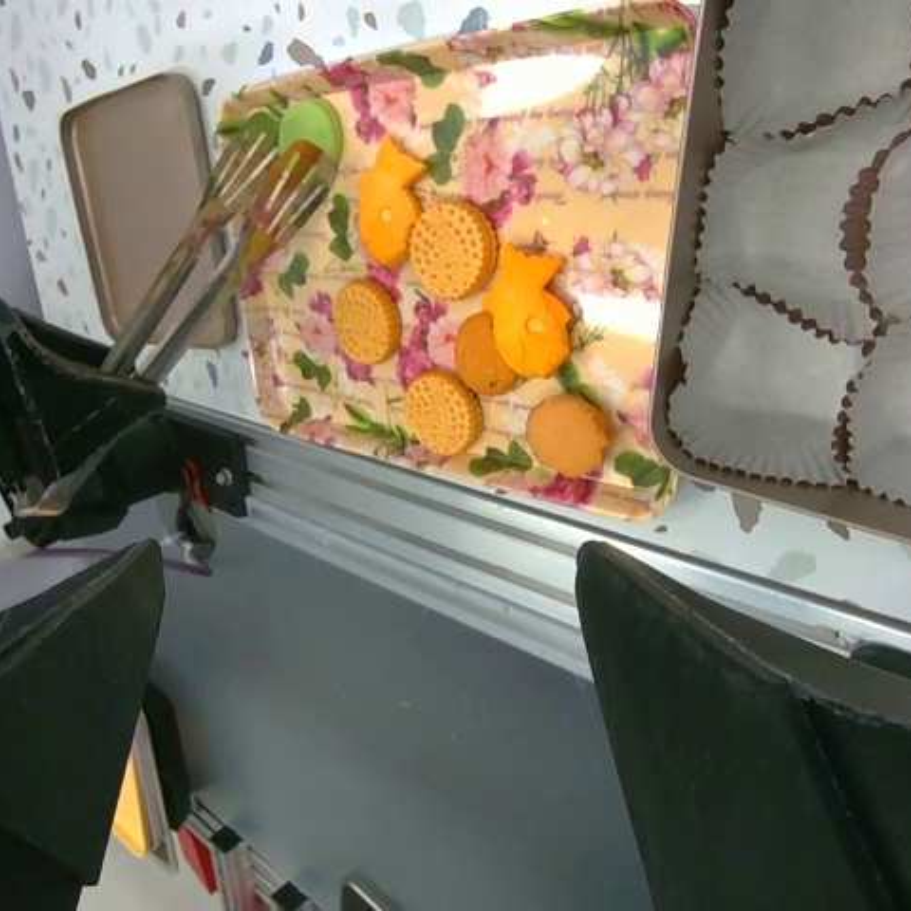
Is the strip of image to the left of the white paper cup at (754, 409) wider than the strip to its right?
yes
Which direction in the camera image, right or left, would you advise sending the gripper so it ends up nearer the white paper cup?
right
